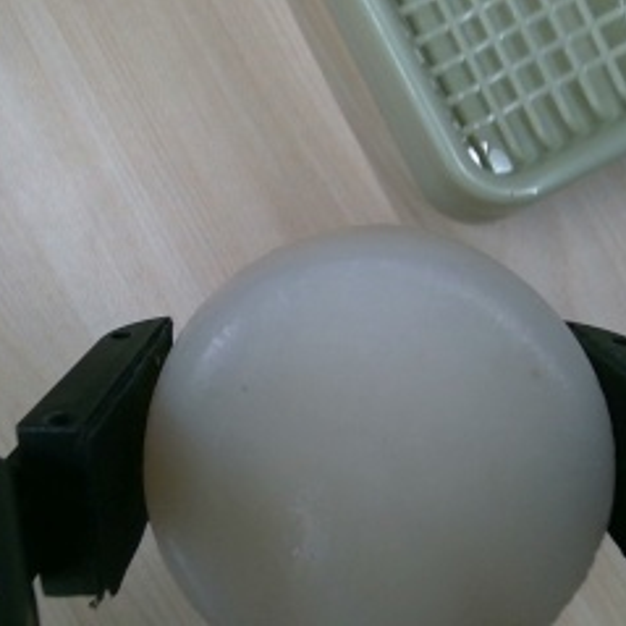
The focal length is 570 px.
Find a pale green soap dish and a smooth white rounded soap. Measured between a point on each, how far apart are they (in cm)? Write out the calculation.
Pale green soap dish: pixel (525, 85), depth ≈ 16.6 cm
Smooth white rounded soap: pixel (381, 449), depth ≈ 7.1 cm
Gap across the image ≈ 10.0 cm
Depth gap = 16.6 - 7.1 = 9.5 cm
Total distance = √(gap across the image² + depth gap²) = √(10.0² + 9.5²) = 13.8 cm
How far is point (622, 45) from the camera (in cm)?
16.3
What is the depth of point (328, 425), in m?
0.071
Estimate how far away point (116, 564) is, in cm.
7.4
